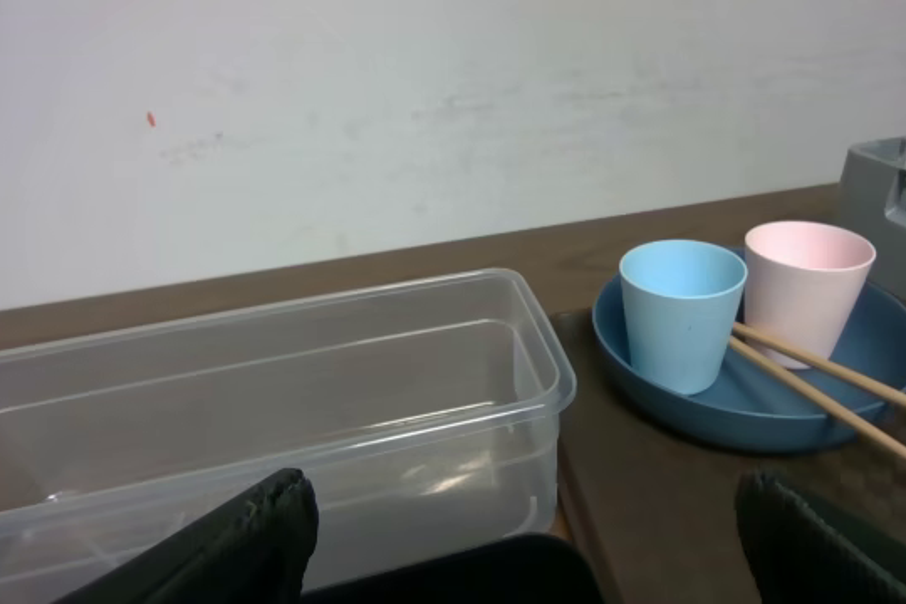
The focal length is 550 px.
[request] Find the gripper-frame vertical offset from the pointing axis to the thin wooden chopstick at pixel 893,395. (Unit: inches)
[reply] Down: 3.5 inches
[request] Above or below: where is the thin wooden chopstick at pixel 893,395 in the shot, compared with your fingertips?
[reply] Above
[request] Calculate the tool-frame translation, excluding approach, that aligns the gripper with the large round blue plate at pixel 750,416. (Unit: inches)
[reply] Right: 4.8 inches / down: 4.3 inches
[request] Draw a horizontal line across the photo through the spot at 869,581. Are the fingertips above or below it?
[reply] Above
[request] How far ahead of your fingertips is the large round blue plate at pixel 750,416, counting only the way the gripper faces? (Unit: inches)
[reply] 6.4 inches
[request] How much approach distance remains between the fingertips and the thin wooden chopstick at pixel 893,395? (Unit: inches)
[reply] 6.1 inches
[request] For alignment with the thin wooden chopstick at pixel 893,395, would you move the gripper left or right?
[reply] Right
